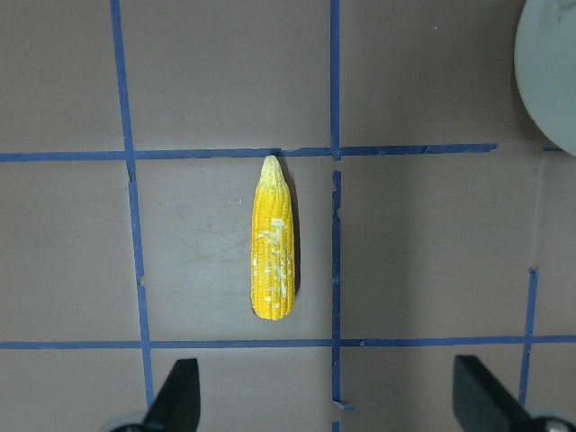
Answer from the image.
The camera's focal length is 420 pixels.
Prompt: TCP to the corn at (273,227), side/vertical/depth components?
Response: The fingertips need to go 3 centimeters to the left, 2 centimeters up and 30 centimeters forward.

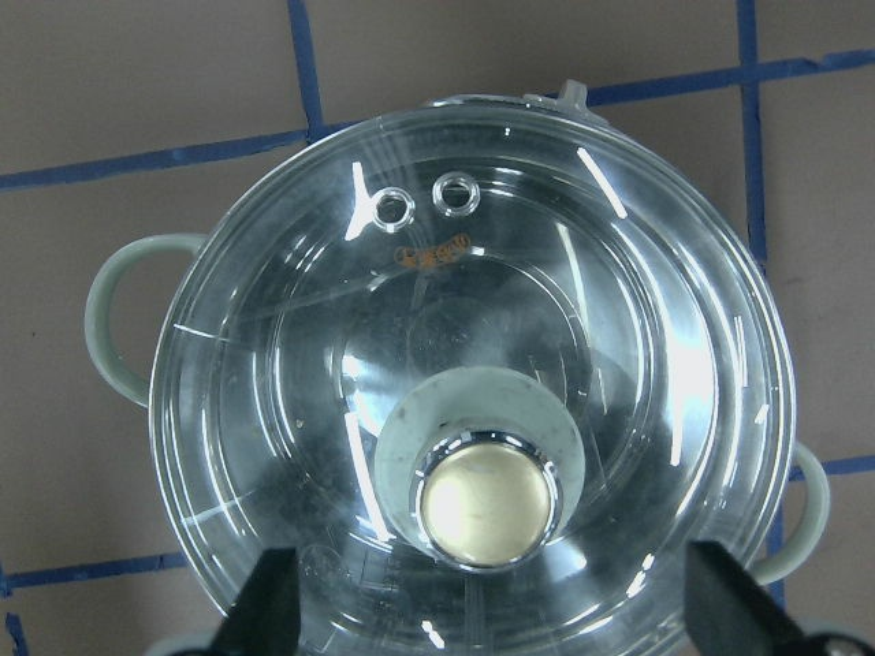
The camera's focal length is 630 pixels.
Prompt: TCP to the lid at (584,368), side/vertical/depth components?
Response: The fingertips need to go 6 centimeters to the right, 3 centimeters up and 15 centimeters forward.

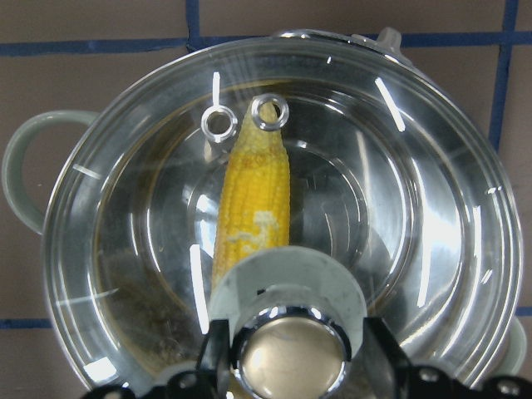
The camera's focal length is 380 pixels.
Prompt: TCP to the lid at (401,193), side/vertical/depth components?
Response: The fingertips need to go 8 centimeters to the right, 5 centimeters up and 11 centimeters forward.

